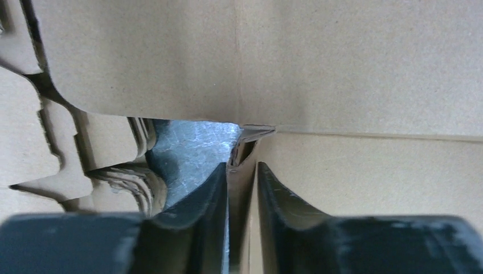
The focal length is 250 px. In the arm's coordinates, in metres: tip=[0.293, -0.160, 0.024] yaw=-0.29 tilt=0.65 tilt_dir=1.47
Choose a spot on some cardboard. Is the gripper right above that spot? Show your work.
Cardboard: pixel (29, 162)
Going straight down, the gripper lands at: (242, 168)
Offset right in the image ≈ -0.131 m
Offset up in the image ≈ 0.003 m
Image right, in the arm's axes = (cos(yaw), sin(yaw)) = (cos(-0.29), sin(-0.29)) = (0.958, -0.286)
Image up, in the arm's axes = (-sin(yaw), cos(yaw)) = (0.286, 0.958)
Move = offset right · image right + offset up · image up = -0.131 · (0.958, -0.286) + 0.003 · (0.286, 0.958) = (-0.125, 0.040) m
Target = tip + move = (0.293, -0.160) + (-0.125, 0.040) = (0.168, -0.120) m
Length of the move = √((-0.125)² + 0.040²) = 0.131 m
Lined up (within 0.02 m)? 0.131 ≥ 0.02, so no
